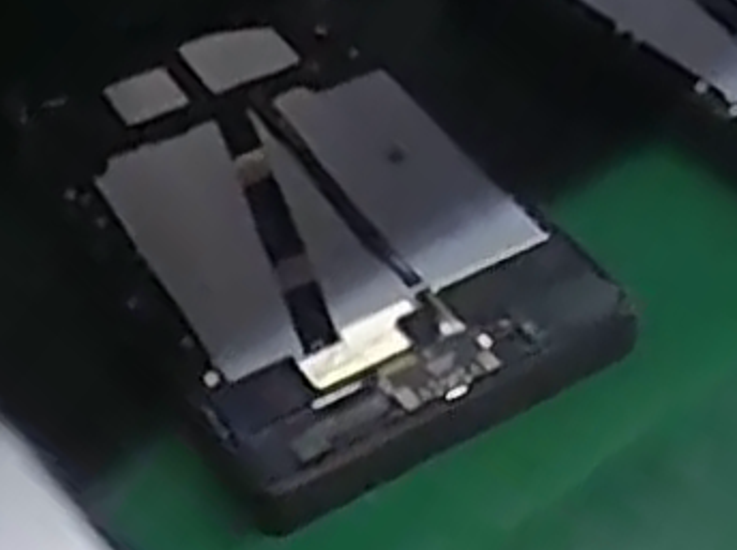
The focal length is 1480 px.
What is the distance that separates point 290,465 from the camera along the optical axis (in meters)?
0.489

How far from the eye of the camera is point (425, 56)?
655mm

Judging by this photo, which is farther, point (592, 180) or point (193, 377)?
point (592, 180)

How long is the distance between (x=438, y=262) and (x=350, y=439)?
3.46 inches

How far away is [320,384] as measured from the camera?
1.685 feet

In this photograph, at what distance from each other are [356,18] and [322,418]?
22.7 cm

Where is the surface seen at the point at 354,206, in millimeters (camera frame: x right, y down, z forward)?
(-5, -27, 581)

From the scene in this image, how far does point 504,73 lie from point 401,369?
196mm

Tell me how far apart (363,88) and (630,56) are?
12.0 cm

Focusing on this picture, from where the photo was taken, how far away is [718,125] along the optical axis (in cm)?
60.1

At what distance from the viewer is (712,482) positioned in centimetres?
49.6

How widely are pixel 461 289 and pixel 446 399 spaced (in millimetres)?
49

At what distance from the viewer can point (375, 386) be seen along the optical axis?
0.507 metres

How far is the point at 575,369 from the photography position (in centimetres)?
52.5

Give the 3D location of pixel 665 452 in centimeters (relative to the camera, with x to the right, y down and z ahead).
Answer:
(10.1, 6.1, 49.9)

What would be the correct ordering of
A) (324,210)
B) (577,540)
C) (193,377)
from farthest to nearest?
1. (324,210)
2. (193,377)
3. (577,540)

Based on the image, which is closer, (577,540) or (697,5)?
(577,540)

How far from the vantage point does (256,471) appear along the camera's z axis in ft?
1.617

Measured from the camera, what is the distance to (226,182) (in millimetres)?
596

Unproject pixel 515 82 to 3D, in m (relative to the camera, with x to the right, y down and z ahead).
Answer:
(0.065, -0.086, 0.654)

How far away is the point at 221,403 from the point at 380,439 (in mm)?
58

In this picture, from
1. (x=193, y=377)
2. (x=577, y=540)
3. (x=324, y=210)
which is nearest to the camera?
(x=577, y=540)

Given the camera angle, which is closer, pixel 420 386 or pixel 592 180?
pixel 420 386
